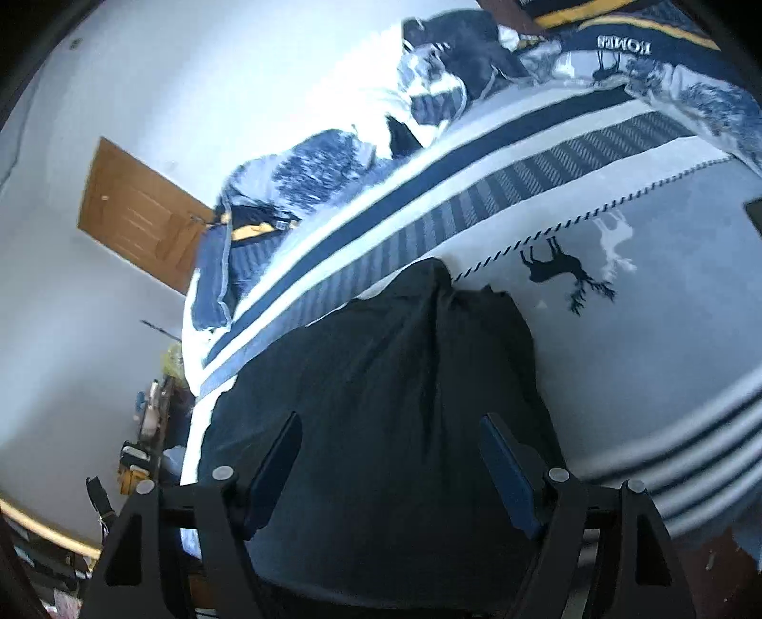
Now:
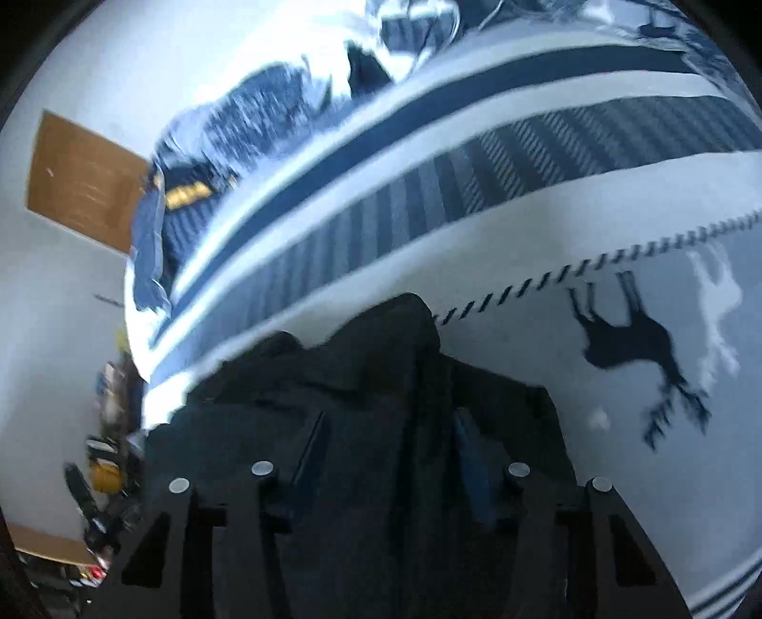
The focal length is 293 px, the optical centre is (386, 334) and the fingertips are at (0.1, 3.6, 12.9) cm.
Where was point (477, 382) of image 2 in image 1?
[471, 296]
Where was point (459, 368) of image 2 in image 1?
[460, 292]
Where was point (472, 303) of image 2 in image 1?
[470, 269]
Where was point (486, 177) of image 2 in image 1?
[479, 205]
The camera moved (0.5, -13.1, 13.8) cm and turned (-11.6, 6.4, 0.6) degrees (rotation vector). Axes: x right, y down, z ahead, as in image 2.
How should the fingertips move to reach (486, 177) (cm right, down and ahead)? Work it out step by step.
Match in image 1: (479, 205)
Lens distortion: too large to triangulate
Depth by eye ≈ 21.5 cm
Right of the camera ≈ 8.5 cm
Down from the camera ≈ -13.5 cm
Offset = (right, down, depth) − fingertips = (8.5, -13.5, 21.5) − (0.1, 3.6, 12.9) = (8.4, -17.1, 8.6) cm
Would the fingertips close on that exact spot? no
